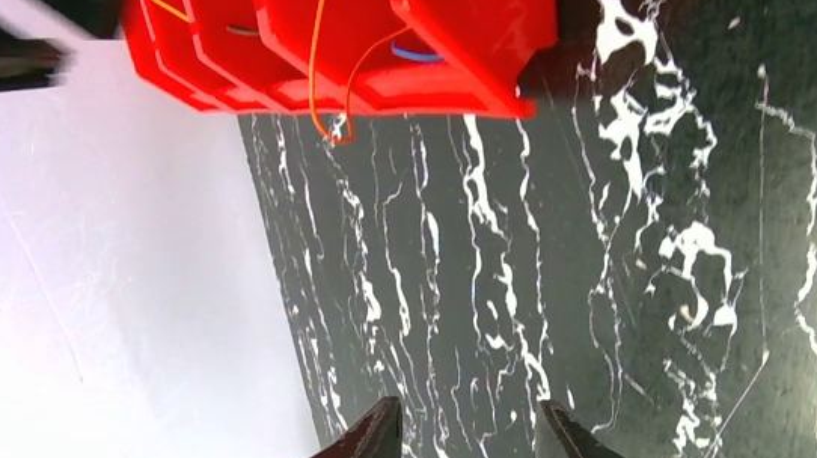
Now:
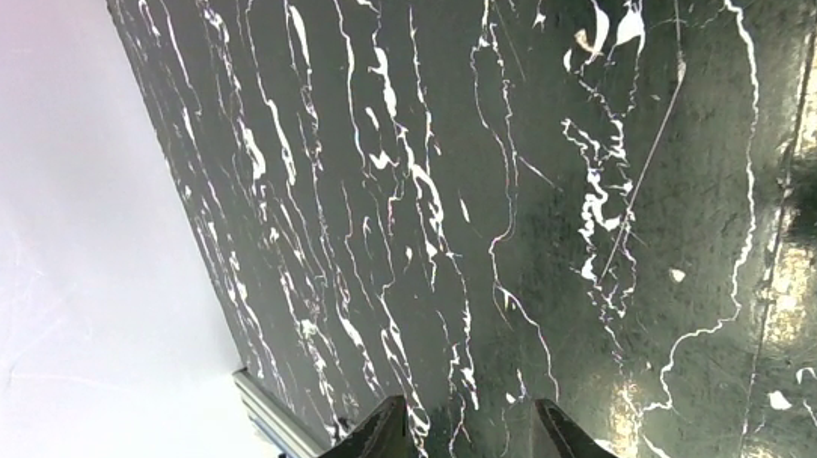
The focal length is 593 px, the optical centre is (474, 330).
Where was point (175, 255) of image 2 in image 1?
[273, 357]
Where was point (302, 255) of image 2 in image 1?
[405, 389]
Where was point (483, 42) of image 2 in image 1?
[600, 289]
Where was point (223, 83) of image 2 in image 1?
[351, 244]
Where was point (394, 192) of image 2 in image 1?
[505, 367]
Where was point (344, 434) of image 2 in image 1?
out of view
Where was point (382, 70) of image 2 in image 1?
[506, 280]
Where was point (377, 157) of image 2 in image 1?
[493, 338]
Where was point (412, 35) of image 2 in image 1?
[537, 265]
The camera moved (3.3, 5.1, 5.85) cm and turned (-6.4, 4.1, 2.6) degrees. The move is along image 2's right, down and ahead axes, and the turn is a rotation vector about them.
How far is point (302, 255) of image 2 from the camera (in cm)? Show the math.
Same point in image 1: (405, 389)
Lens distortion: small
Corrected for the turn = (405, 389) rotated by (6.4, -4.1, -2.6) degrees = (363, 327)
Shift in y = 327 − 255 = 72 px
Pixels from centre = 327 − 330 = -3 px
Depth = (focal length × move down − pixels from centre × move ahead) / shift = (593 × 5.1 − (-3) × 5.85) / 72 = (3024.3 − (-17.55)) / 72 = 3041.85 / 72 = 42.2 cm
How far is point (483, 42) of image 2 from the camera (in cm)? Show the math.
Same point in image 1: (600, 289)
Lens distortion: small
Corrected for the turn = (600, 289) rotated by (6.4, -4.1, -2.6) degrees = (554, 218)
Shift in y = 218 − 42 = 176 px
Pixels from centre = 218 − 330 = -112 px
Depth = (focal length × move down − pixels from centre × move ahead) / shift = (593 × 5.1 − (-112) × 5.85) / 176 = (3024.3 − (-655.2)) / 176 = 3679.5 / 176 = 20.9 cm
